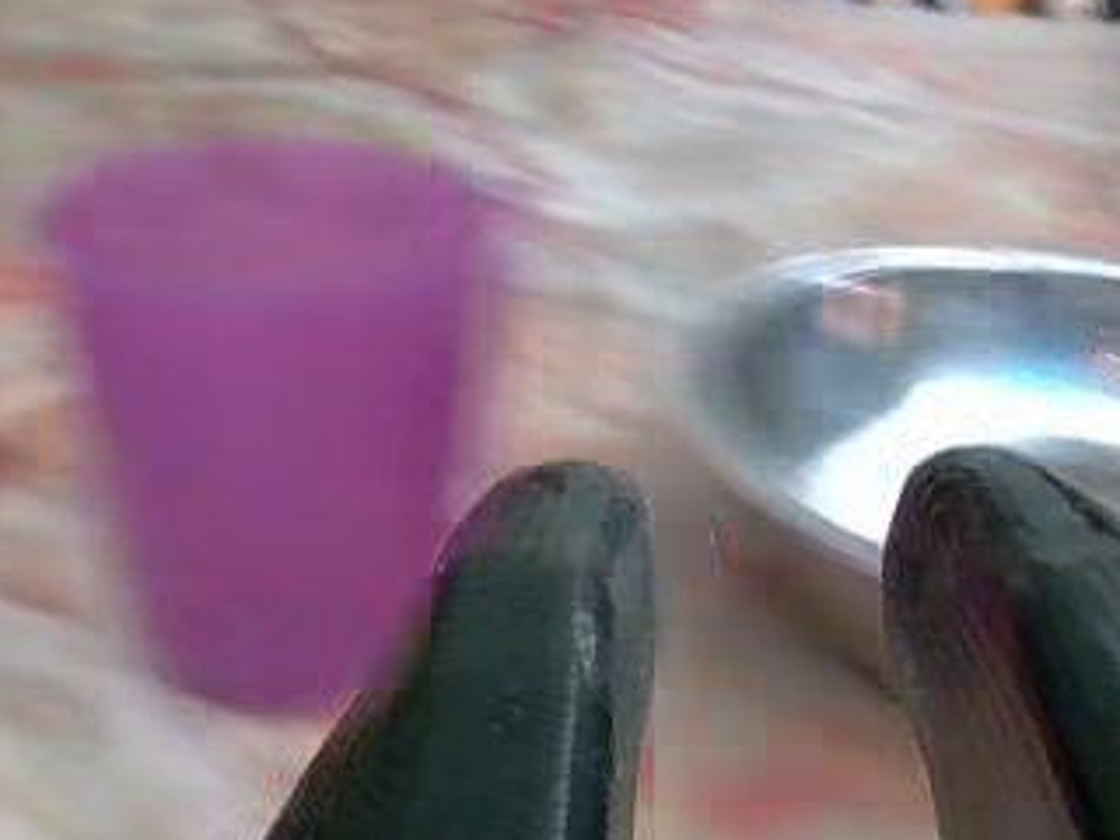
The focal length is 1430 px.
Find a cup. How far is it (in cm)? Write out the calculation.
Position in the image: (260, 428)
Endpoints: (96, 427), (460, 427)
Span in the image = 460 - 96 = 364 px
Actual span ≈ 5.5 cm
Depth = focal length · actual span / span in the image = 1430 · 5.5 / 364 = 21.6 cm
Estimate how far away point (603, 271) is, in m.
0.45
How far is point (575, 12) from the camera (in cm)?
86.1
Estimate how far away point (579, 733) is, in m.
0.07
